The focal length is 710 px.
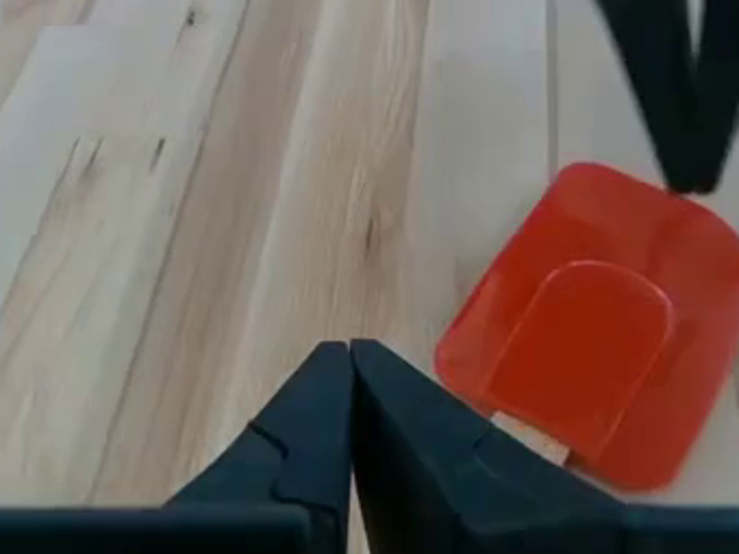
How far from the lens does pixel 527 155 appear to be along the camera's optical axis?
0.233 metres

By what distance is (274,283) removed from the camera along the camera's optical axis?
0.711 ft

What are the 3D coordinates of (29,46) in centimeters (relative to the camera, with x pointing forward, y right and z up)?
(29.8, -15.3, 10.4)

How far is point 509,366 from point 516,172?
2.91 inches

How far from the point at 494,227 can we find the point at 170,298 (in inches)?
4.05

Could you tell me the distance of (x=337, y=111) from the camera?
25.3 cm

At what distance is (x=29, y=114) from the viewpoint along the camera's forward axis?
0.900 feet

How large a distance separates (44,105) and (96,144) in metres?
0.039

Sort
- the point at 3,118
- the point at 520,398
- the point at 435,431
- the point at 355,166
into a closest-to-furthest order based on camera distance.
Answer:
1. the point at 435,431
2. the point at 520,398
3. the point at 355,166
4. the point at 3,118

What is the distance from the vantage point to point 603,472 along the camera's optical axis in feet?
0.559

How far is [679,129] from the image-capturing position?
0.149 m

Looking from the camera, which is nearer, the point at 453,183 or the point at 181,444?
the point at 181,444

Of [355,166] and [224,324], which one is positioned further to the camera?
[355,166]

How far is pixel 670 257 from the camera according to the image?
0.195 metres

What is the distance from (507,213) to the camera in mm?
221

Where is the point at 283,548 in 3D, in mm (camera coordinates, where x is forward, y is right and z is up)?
(35, -4, -13)

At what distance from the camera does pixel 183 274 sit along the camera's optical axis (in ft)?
0.730

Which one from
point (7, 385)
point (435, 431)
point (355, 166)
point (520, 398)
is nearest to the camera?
point (435, 431)

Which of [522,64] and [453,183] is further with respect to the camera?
[522,64]

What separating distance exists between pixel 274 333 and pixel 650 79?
4.65 inches

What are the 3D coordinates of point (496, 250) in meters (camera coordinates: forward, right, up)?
(0.215, 0.037, 0.008)

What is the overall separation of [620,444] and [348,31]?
0.183 metres

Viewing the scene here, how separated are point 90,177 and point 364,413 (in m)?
0.201
